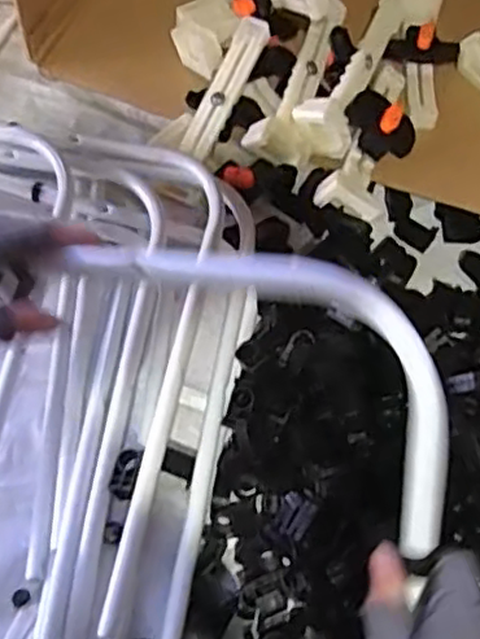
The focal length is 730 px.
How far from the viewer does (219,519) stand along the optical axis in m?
0.628

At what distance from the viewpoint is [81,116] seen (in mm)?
852

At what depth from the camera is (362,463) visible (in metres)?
0.590

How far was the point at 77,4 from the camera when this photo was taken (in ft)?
3.027

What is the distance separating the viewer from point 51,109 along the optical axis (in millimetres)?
852

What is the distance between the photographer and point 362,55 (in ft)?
2.624

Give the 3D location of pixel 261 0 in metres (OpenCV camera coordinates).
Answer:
(0.024, -0.337, 0.820)

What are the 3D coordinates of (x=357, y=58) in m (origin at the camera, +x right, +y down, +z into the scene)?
(0.125, -0.270, 0.796)

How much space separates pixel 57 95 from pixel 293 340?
41.9cm

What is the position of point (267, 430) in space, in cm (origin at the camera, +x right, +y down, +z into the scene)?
(2.4, 9.8, 61.9)

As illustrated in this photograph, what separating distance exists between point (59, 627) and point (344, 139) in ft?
1.789

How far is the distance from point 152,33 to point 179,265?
0.646 meters

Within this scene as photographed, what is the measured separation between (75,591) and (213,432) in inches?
6.89

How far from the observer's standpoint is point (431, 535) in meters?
0.382

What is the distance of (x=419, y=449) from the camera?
38.6 cm

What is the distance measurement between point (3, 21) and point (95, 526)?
617 mm

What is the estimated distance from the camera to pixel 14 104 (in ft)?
2.817
